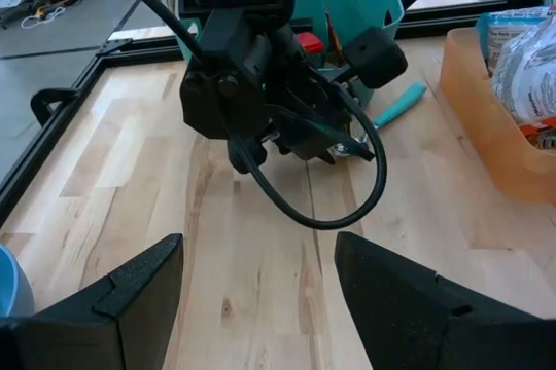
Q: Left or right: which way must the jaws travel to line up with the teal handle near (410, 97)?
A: right
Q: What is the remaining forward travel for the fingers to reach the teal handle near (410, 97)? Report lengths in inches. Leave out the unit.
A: 13.9
